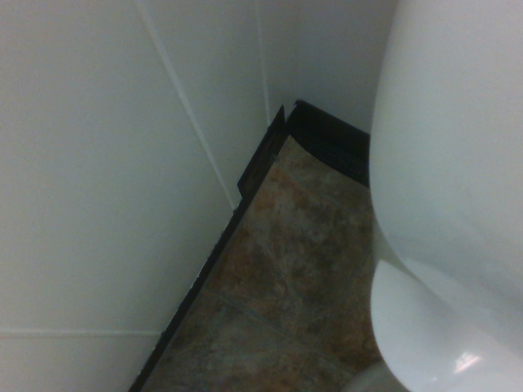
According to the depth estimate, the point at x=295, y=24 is 59.2 centimetres from the camera.
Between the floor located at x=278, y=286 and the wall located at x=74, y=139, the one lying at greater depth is the floor.
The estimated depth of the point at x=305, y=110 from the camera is 78.2 centimetres.
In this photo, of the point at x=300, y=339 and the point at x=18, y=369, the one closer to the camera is the point at x=18, y=369.
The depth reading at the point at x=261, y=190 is 83.9 centimetres.
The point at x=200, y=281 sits 78.5 centimetres from the camera.
